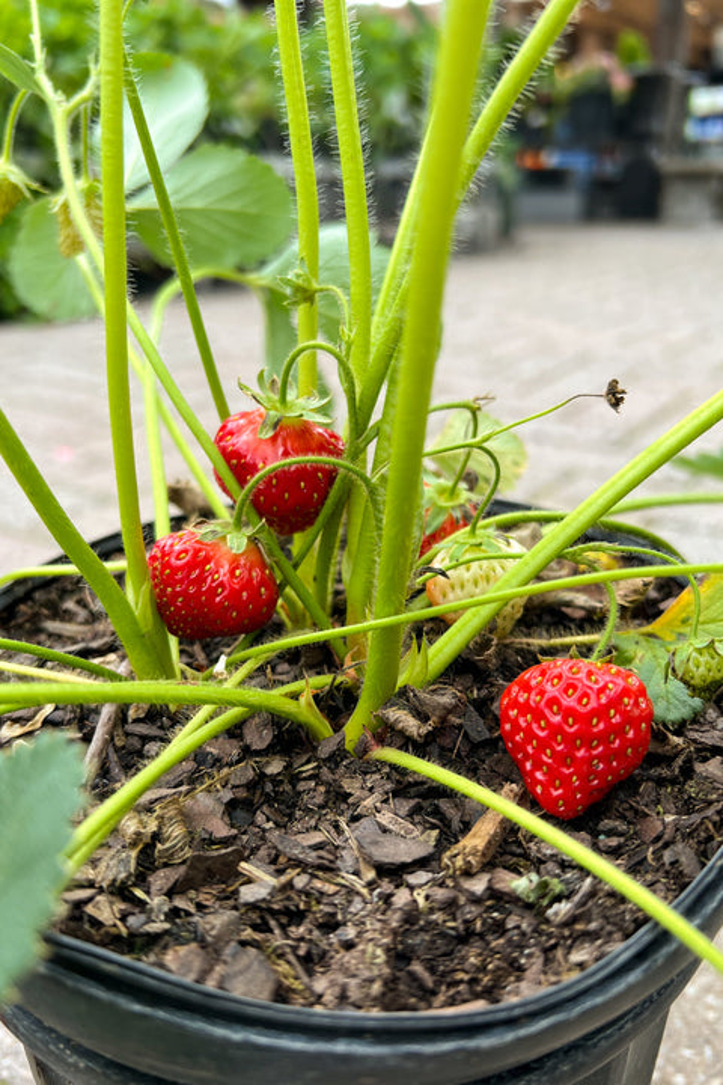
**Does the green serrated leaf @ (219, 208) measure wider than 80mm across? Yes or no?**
no

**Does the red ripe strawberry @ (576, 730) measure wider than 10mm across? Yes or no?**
yes

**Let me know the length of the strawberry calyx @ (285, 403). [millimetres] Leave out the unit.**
23

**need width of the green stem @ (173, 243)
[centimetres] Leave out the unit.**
0.3

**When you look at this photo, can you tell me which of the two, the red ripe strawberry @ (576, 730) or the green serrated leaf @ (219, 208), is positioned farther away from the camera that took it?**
green serrated leaf

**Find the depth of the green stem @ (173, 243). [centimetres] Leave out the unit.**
37.1

